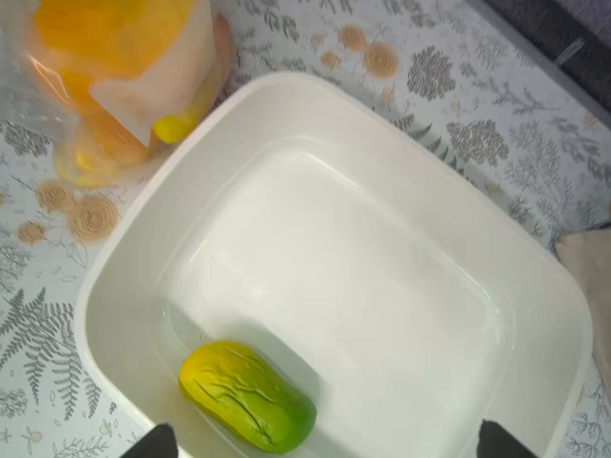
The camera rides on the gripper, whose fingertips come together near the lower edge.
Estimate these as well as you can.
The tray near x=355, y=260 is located 24.0 centimetres from the end effector's fingertips.
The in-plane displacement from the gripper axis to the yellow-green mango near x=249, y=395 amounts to 6.1 centimetres to the left and 11.7 centimetres down.
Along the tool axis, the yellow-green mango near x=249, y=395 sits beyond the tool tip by 12.0 centimetres.
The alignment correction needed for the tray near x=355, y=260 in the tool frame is 3.3 centimetres to the right and 5.6 centimetres down.
